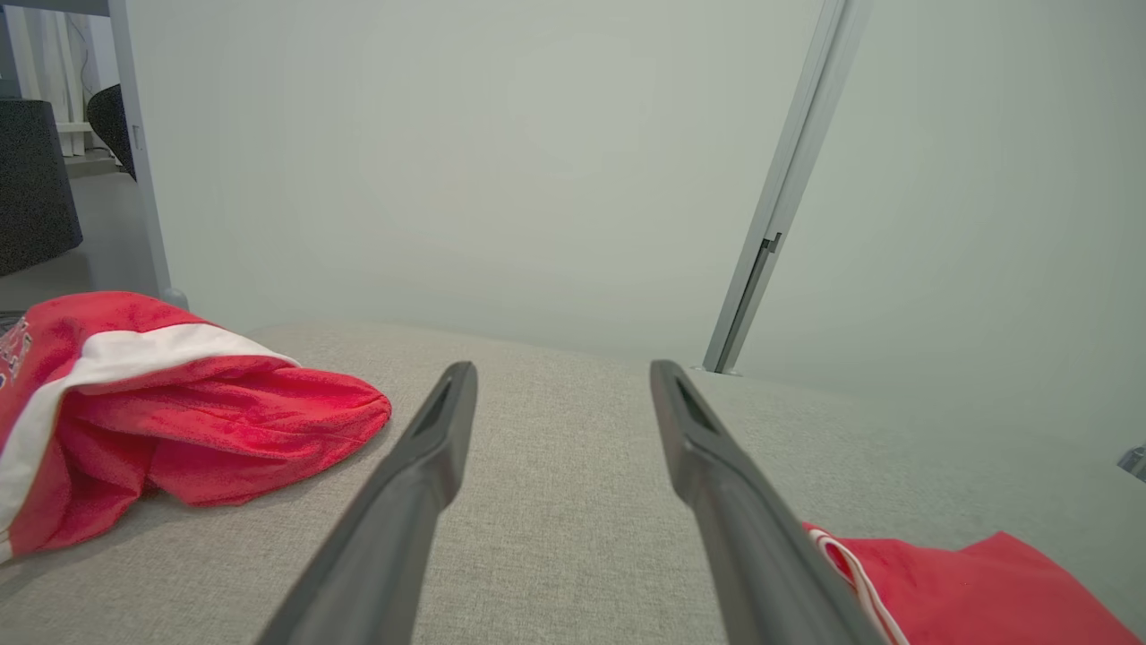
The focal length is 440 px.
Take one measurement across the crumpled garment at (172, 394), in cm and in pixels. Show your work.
Real size ≈ 11.6 cm
Opposite edges: (148, 296), (201, 506)
Size in the image = √((201 − 148)² + (506 − 296)²) = 217 px
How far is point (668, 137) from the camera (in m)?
0.655
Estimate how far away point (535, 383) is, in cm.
41.4
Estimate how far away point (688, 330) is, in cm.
79.3
